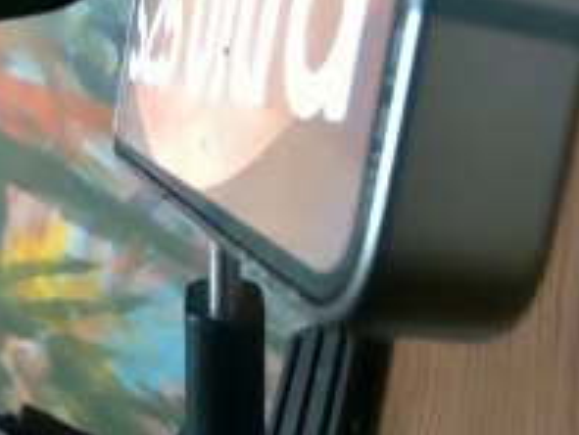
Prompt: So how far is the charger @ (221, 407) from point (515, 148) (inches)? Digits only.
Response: 2.1

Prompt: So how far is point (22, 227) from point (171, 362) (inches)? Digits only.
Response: 11.7

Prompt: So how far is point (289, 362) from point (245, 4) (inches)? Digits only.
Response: 19.5

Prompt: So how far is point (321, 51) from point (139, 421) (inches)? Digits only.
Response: 57.9

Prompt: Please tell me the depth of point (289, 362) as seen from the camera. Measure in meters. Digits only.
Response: 0.545

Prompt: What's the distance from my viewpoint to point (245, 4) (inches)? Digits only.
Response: 2.4

